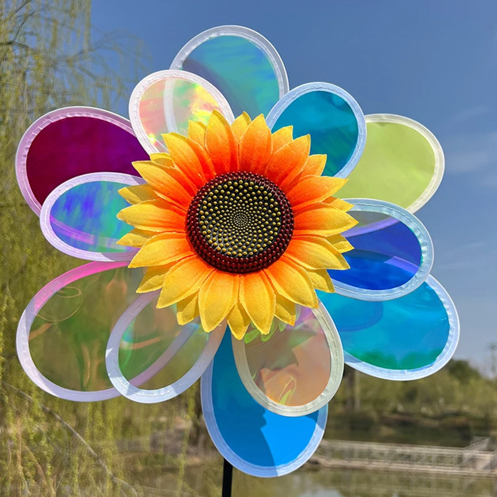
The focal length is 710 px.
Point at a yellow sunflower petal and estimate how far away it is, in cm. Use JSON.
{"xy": [154, 216], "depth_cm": 56.7}
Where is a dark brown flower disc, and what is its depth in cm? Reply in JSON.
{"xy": [240, 222], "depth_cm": 56.9}
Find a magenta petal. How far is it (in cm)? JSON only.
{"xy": [74, 149], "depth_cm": 62.3}
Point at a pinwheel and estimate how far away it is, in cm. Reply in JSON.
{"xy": [233, 250], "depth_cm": 56.6}
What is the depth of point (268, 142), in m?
0.578
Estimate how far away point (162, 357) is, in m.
0.613
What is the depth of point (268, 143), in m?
0.578
